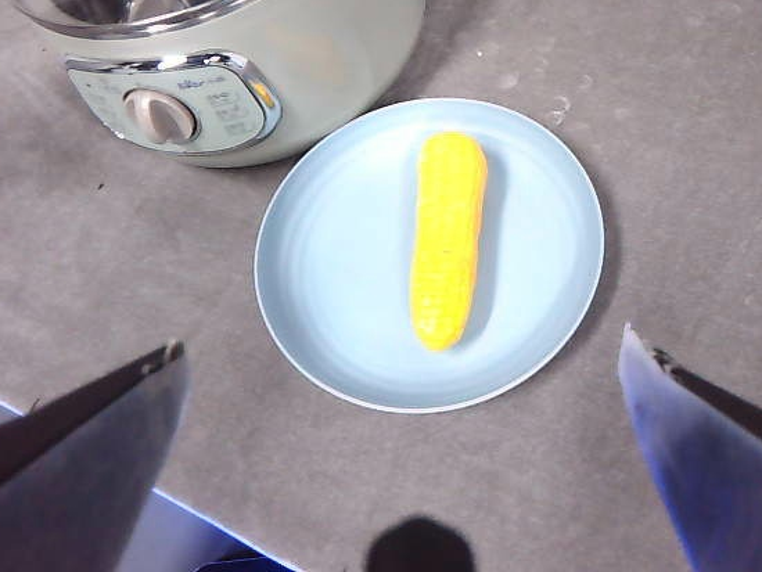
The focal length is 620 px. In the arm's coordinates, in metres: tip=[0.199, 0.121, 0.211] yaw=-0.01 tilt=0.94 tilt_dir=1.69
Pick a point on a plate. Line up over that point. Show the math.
Plate: at (330, 266)
Going straight down, the gripper lands at: (476, 510)
Gap right in the picture: about -0.081 m
Gap up in the picture: about 0.135 m
Picture right, in the arm's axes = (cos(yaw), sin(yaw)) = (cos(-0.01), sin(-0.01)) = (1.000, -0.010)
Picture up, in the arm's axes = (-sin(yaw), cos(yaw)) = (0.010, 1.000)
Move = gap right * picture right + gap up * picture up = -0.081 * (1.000, -0.010) + 0.135 * (0.010, 1.000) = (-0.080, 0.136) m
New position = tip + move = (0.199, 0.121) + (-0.080, 0.136) = (0.119, 0.257) m
Distance to move = sqrt((-0.080)^2 + 0.136^2) = 0.158 m
Lined up to begin with (within 0.02 m)? 0.158 >= 0.02, so no
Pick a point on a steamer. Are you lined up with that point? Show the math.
Steamer: at (301, 60)
Going straight down, the gripper lands at: (476, 510)
Gap right in the picture: about -0.081 m
Gap up in the picture: about 0.221 m
Picture right, in the arm's axes = (cos(yaw), sin(yaw)) = (cos(-0.01), sin(-0.01)) = (1.000, -0.010)
Picture up, in the arm's axes = (-sin(yaw), cos(yaw)) = (0.010, 1.000)
Move = gap right * picture right + gap up * picture up = -0.081 * (1.000, -0.010) + 0.221 * (0.010, 1.000) = (-0.079, 0.222) m
New position = tip + move = (0.199, 0.121) + (-0.079, 0.222) = (0.120, 0.343) m
Distance to move = sqrt((-0.079)^2 + 0.222^2) = 0.236 m
Lined up (within 0.02 m)? 0.236 >= 0.02, so no
